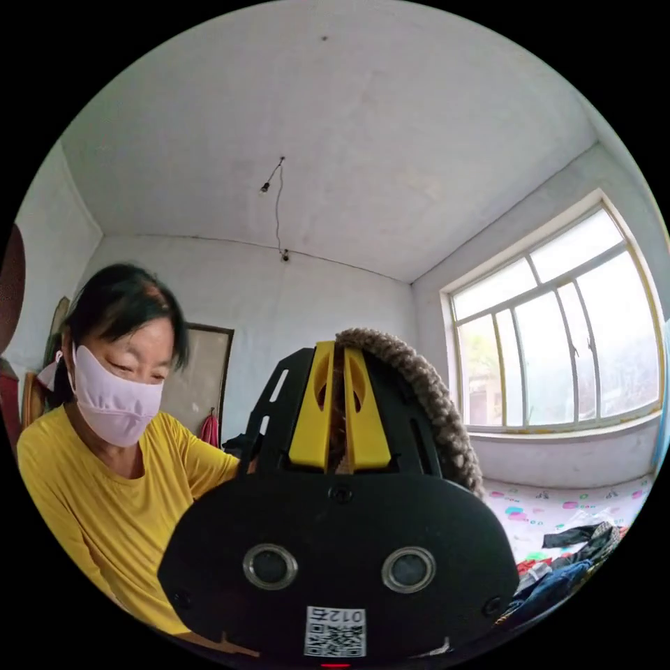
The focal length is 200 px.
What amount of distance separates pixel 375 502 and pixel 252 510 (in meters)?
0.033

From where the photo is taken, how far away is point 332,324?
2.789 meters

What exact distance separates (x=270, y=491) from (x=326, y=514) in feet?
0.055

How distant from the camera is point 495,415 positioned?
6.250 feet

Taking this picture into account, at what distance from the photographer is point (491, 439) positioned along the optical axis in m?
1.701

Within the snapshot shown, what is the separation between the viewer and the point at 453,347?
103.02 inches

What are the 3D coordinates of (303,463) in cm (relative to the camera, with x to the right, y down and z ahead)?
(-1.1, 4.1, 5.8)

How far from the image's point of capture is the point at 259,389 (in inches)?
93.02

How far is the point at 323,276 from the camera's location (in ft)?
9.789

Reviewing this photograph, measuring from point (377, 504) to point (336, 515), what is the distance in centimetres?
1.1

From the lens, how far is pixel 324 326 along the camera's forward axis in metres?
2.773

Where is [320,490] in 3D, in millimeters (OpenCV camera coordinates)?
(-4, 41, 44)

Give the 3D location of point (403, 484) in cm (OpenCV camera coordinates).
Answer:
(1.9, 4.1, 4.5)

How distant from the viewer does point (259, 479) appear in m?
0.046

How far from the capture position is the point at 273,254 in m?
2.874
